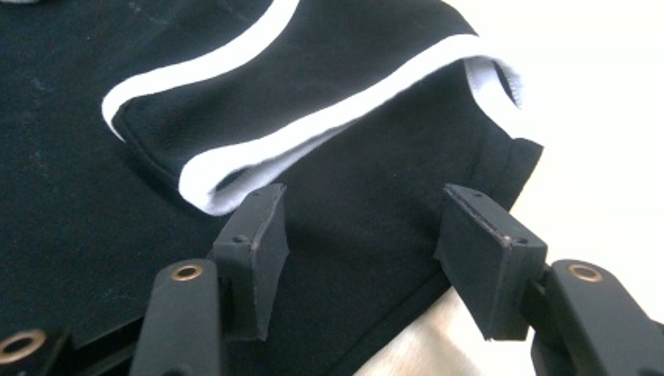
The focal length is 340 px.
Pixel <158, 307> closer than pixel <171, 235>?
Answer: Yes
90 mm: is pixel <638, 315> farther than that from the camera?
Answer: No
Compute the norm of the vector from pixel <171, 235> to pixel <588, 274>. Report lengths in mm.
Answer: About 130 mm
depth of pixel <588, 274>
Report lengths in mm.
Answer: About 64 mm
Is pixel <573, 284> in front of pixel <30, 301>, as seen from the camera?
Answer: Yes
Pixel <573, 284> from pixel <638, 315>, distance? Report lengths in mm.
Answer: About 9 mm
